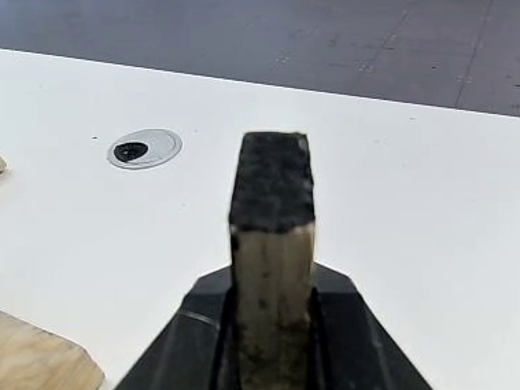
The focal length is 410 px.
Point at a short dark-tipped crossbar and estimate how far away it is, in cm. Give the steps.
Pixel: (273, 279)
Opposite edges: (239, 342), (308, 342)
Size in the image = 308 − 239 = 69 px
Real size ≈ 1.2 cm
Depth = focal length × real size / size in the image = 410 × 1.2 / 69 = 7.1 cm
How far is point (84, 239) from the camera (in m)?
0.258
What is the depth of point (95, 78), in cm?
44.1
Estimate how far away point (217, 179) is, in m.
0.299
